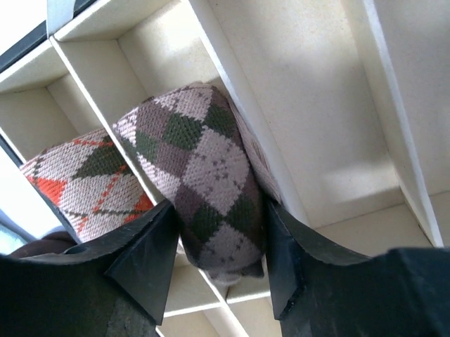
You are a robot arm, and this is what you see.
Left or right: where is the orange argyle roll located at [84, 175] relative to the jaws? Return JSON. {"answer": "left"}
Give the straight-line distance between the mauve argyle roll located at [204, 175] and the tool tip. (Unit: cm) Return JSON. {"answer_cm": 3.6}
